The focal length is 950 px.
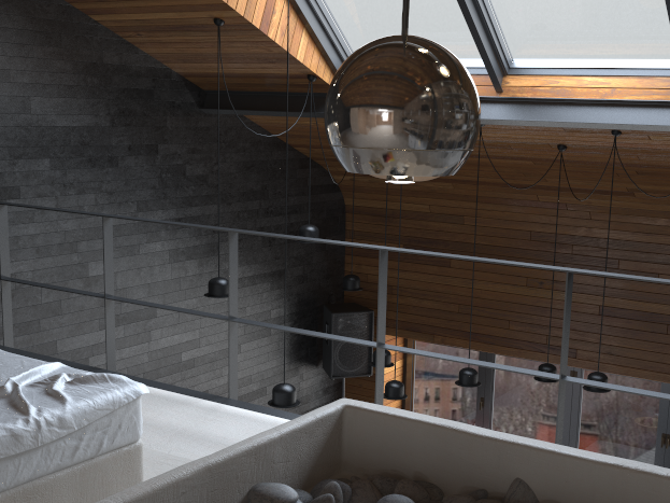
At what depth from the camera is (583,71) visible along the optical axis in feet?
20.9

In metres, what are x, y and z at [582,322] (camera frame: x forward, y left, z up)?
(8.76, -2.30, -0.66)

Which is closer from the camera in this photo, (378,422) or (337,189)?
(378,422)

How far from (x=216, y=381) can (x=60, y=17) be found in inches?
135

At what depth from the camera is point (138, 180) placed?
762 centimetres

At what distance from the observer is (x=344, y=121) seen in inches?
33.4

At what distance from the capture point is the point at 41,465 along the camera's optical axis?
2.88 m

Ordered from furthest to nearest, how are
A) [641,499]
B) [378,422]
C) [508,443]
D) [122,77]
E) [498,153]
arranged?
[498,153]
[122,77]
[378,422]
[508,443]
[641,499]

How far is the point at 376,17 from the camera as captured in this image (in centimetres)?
688

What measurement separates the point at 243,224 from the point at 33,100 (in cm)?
248

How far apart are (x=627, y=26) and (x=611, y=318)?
3.39m

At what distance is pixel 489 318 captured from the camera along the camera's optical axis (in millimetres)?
9298

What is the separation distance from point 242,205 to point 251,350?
1.38 m

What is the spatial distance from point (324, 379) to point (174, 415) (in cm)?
533

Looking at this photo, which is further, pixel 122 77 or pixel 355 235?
pixel 355 235

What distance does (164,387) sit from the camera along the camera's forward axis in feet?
17.5

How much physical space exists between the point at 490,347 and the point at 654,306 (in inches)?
66.6

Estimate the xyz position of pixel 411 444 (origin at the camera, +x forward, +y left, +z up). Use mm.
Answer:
(3035, -245, -619)

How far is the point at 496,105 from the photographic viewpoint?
6687 mm

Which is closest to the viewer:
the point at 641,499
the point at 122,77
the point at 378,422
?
the point at 641,499

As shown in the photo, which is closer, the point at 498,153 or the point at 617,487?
the point at 617,487

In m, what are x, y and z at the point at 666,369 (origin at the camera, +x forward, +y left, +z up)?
(8.36, -2.97, -1.06)

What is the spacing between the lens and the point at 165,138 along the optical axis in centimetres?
782
